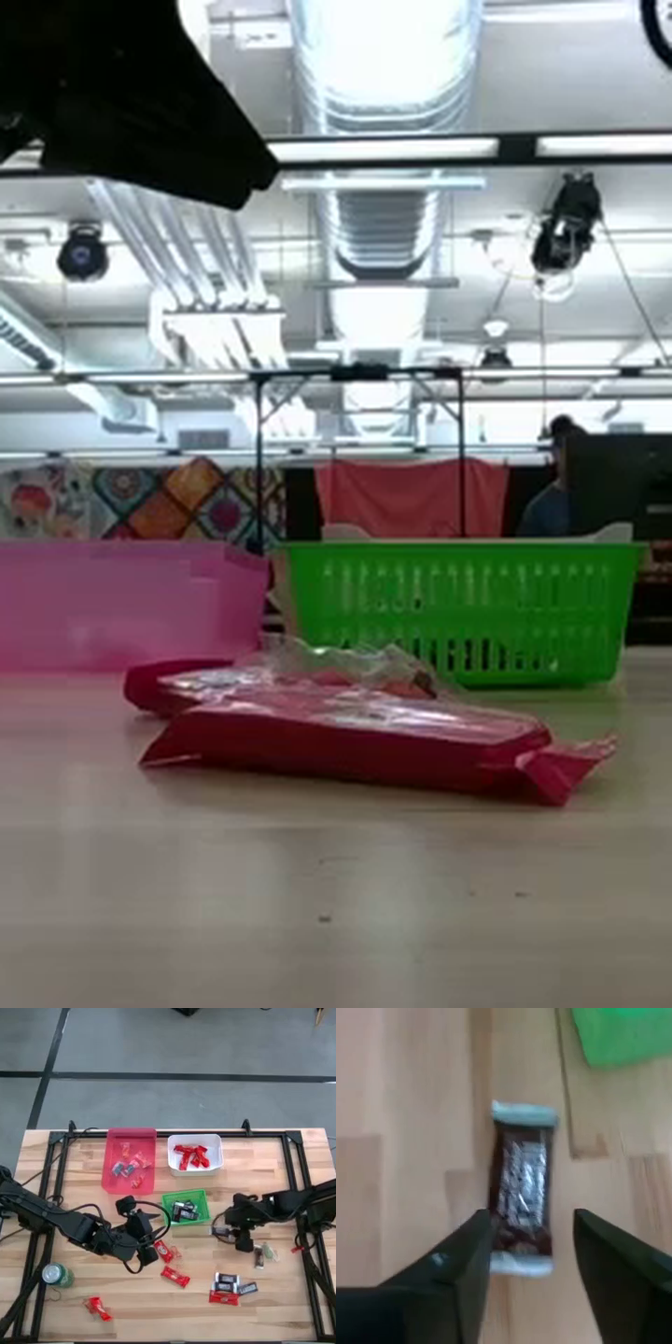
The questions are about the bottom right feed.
distance from camera to point (468, 1099), in cm?
Answer:
14.6
How far back from the lens is the dark candy bar at (521, 1203), in cm?
Answer:
12.9
Point (548, 1110) is how far from the dark candy bar at (521, 1203), in cm?
Answer:
4.6
Measure the straight-line distance from point (434, 1041) to point (462, 1309). Use cm.
Answer:
13.3
From where this photo was taken, how far away is point (499, 1033), in cm?
Answer:
15.1
What's the z-distance of point (462, 1309) from the camera, in cm?
Answer:
6.5
